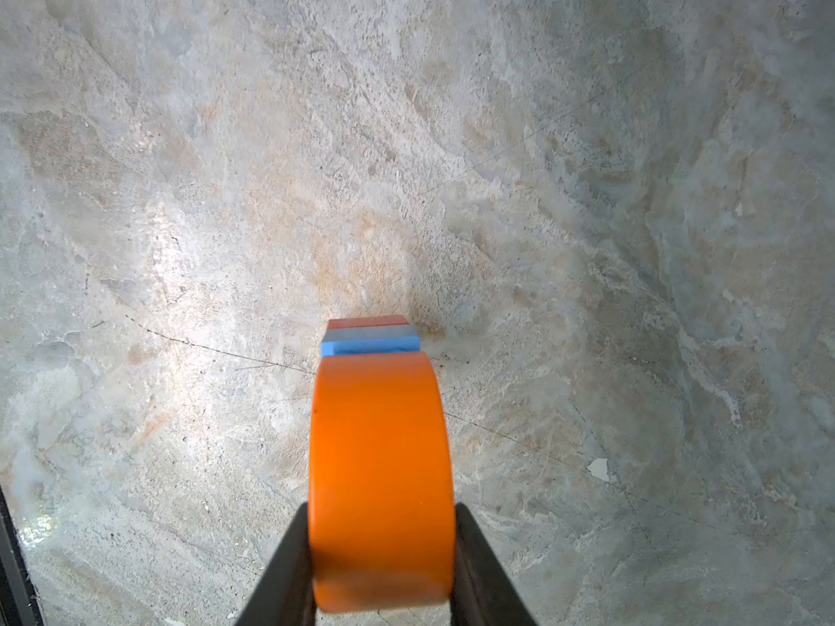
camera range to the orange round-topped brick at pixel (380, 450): 8.1 centimeters.
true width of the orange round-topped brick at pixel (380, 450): 3.1 centimeters.
